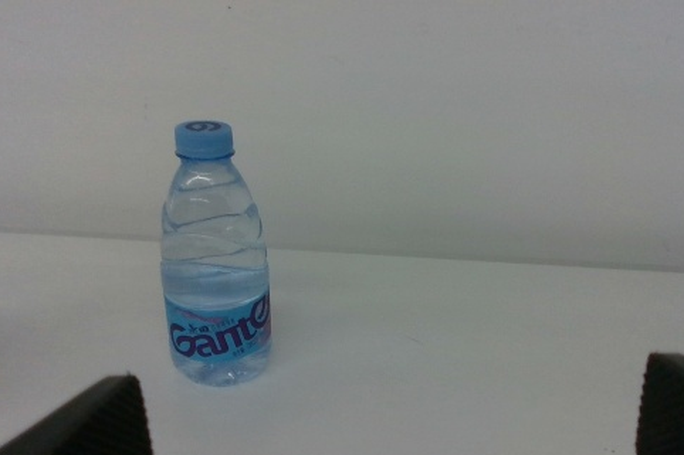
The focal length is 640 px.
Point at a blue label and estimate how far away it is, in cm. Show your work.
Location: (216, 335)
Opposite edges: (169, 331), (270, 325)
Span in the image = √((270 - 169)² + (331 - 325)²) = 101 px
True span ≈ 6.5 cm
Depth = focal length · true span / span in the image = 640 · 6.5 / 101 = 41.2 cm
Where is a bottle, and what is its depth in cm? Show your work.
Location: (212, 241)
Opposite edges: (201, 120), (225, 384)
Span in the image = √((225 - 201)² + (384 - 120)²) = 265 px
True span ≈ 17.1 cm
Depth = focal length · true span / span in the image = 640 · 17.1 / 265 = 41.3 cm
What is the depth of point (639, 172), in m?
0.614
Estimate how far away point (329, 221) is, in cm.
64.8
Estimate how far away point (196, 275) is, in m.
0.395
